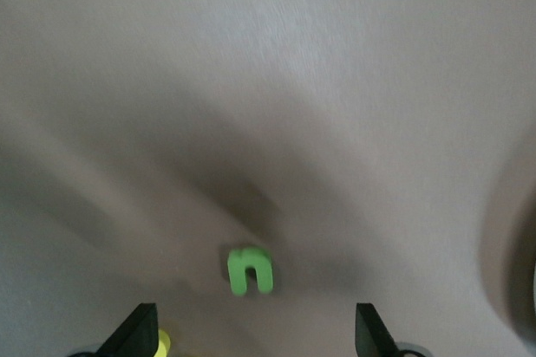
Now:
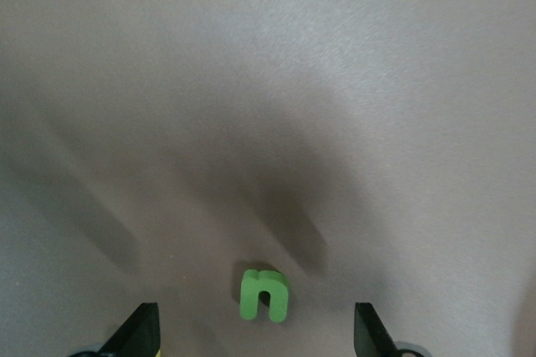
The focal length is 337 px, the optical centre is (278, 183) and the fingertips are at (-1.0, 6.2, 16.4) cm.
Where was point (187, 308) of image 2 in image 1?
[184, 294]
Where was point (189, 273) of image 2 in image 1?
[180, 259]
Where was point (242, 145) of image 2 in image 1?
[219, 141]
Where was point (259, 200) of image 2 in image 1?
[239, 190]
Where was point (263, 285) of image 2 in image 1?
[247, 262]
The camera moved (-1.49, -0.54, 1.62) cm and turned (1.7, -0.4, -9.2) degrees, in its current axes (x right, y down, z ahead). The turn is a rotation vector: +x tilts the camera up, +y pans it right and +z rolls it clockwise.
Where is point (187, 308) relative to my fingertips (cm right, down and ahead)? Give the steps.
In image 1: (184, 294)
Lens distortion: small
With the camera's turn undone = (184, 294) rotated by (-1.7, 0.4, 9.2) degrees = (168, 288)
Disparity in y = 288 - 308 = -20 px
Pixels from centre = 288 - 183 = 105 px
Depth = (focal length · move down - pixels from centre · move ahead) / disparity = (337 · (-0.54) - 105 · 1.62) / (-20) = (-181.98 - 170.1) / (-20) = -352.08 / (-20) = 17.6 cm
Right of the camera = (x - centre x) · depth / focal length = (187 - 278) · 17.6 / 337 = -4.8 cm
Down from the camera = (y - centre y) · depth / focal length = (308 - 183) · 17.6 / 337 = 6.5 cm
Offset = (right, down, depth) - fingertips = (-4.8, 6.5, 17.6) - (-1.0, 6.2, 16.4) = (-3.8, 0.3, 1.2) cm
Would closing now pinch that exact spot? maybe
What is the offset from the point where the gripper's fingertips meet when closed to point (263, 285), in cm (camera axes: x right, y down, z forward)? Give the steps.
In image 1: (247, 262)
Lens distortion: small
With the camera's turn undone = (247, 262) rotated by (-1.7, 0.4, 9.2) degrees = (236, 267)
Disparity in x = 236 - 263 = -27 px
Pixels from centre = 236 - 278 = -42 px
Depth = (focal length · move right - pixels from centre · move ahead) / disparity = (337 · (-1.49) - (-42) · 1.62) / (-27) = (-502.13 - (-68.04)) / (-27) = -434.09 / (-27) = 16.1 cm
Right of the camera = (x - centre x) · depth / focal length = (263 - 278) · 16.1 / 337 = -0.7 cm
Down from the camera = (y - centre y) · depth / focal length = (285 - 183) · 16.1 / 337 = 4.9 cm
Offset = (right, down, depth) - fingertips = (-0.7, 4.9, 16.1) - (-1.0, 6.2, 16.4) = (0.3, -1.3, -0.3) cm
Would closing now pinch that exact spot? maybe
